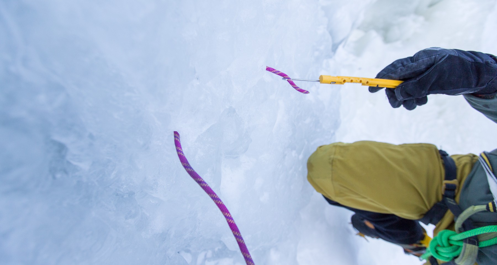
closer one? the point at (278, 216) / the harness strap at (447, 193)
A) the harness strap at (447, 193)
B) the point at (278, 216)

A)

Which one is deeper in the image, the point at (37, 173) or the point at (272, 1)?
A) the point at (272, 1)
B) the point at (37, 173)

A)

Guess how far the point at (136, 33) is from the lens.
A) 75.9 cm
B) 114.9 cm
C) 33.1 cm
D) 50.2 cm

D)

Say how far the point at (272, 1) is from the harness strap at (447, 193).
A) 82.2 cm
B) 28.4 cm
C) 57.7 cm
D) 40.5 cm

C)

